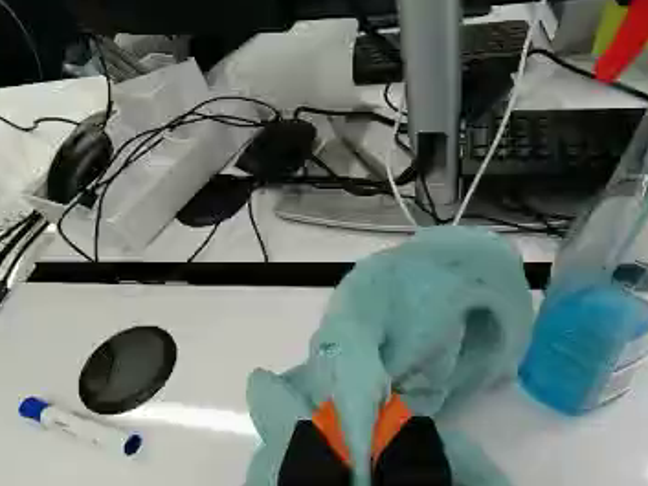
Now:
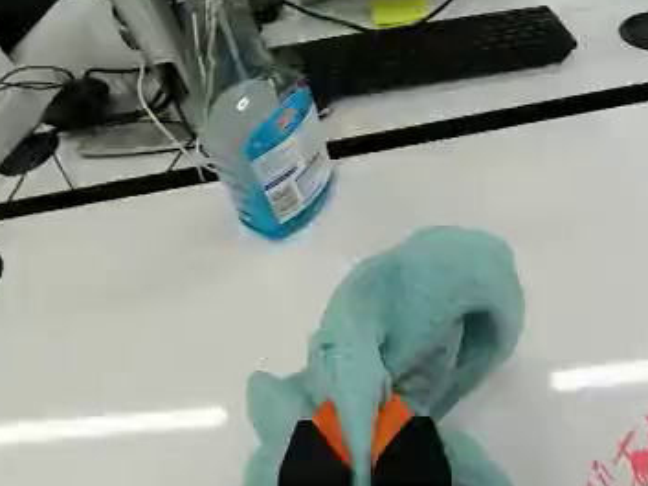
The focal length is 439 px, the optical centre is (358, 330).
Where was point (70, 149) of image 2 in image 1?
[267, 207]
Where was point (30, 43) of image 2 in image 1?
[233, 66]
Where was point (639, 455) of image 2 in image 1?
out of view
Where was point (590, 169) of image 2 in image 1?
out of view
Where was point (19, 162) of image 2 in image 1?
[203, 210]
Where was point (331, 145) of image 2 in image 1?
[628, 268]
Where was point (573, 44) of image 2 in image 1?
out of view
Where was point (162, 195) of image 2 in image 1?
hidden
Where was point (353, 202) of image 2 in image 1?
out of view
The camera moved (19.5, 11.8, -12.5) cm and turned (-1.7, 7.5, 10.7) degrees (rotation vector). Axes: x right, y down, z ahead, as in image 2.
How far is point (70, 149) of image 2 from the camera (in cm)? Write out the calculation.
Match in image 1: (267, 207)
Lens distortion: small
Without the rotation = (267, 207) rotated by (1.7, -7.5, -10.7) degrees = (180, 213)
Shift in x = 180 − 70 = 110 px
Pixels from centre = 180 − 358 = -178 px
Depth = (focal length × move right − pixels from centre × move ahead) ÷ shift = (439 × 19.5 − (-178) × (-12.5)) ÷ 110 = (8560.5 − 2225) ÷ 110 = 6335.5 ÷ 110 = 57.6 cm
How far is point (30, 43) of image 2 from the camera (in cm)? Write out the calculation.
Match in image 1: (233, 66)
Lens distortion: too large to triangulate
Depth by eye ≈ 61.7 cm
